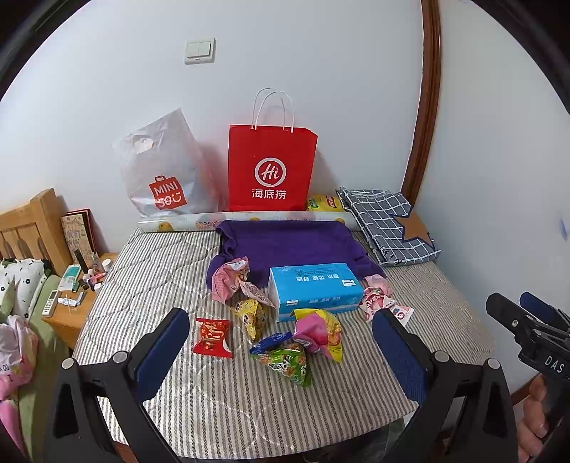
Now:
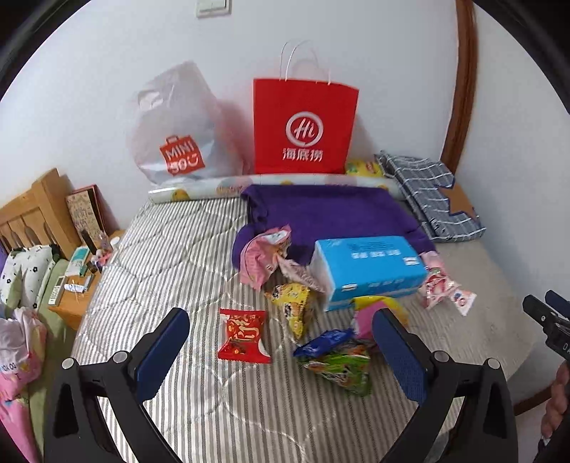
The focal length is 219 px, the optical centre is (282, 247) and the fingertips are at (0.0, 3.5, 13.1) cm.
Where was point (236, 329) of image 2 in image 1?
[206, 331]
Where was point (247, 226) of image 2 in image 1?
[219, 256]
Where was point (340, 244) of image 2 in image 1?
[289, 270]
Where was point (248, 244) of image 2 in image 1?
[217, 270]
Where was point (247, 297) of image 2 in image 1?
[217, 310]
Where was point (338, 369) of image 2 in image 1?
[279, 360]
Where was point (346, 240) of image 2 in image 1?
[296, 267]
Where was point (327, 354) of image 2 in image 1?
[272, 349]
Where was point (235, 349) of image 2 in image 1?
[205, 346]
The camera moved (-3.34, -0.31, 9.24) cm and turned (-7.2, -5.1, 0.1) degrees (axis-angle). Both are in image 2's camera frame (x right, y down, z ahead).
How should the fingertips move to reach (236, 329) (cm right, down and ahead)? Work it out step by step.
In image 1: (206, 331)
Lens distortion: too large to triangulate
Depth by eye ≈ 22.3 cm
Right of the camera ≈ -5.0 cm
Down from the camera ≈ 9.0 cm
Offset = (right, down, depth) - fingertips = (-5.0, 9.0, 22.3) - (0.0, 3.5, 13.1) = (-5.0, 5.5, 9.2) cm
Would closing now pinch that exact spot? no
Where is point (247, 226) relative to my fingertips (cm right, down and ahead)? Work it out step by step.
In image 1: (219, 256)
Lens distortion: small
With the camera's turn undone = (219, 256) rotated by (7.2, 5.1, -0.1) degrees = (240, 229)
Disparity in x = 240 - 247 = -7 px, too small to triangulate
Depth by eye ≈ 34.3 cm
Right of the camera = (x - centre x) · depth / focal length = (247 - 282) · 34.3 / 219 = -5.5 cm
Down from the camera = (y - centre y) · depth / focal length = (226 - 247) · 34.3 / 219 = -3.3 cm
Offset = (right, down, depth) - fingertips = (-5.5, -3.3, 34.3) - (0.0, 3.5, 13.1) = (-5.5, -6.8, 21.2) cm
Would closing now pinch that exact spot? no
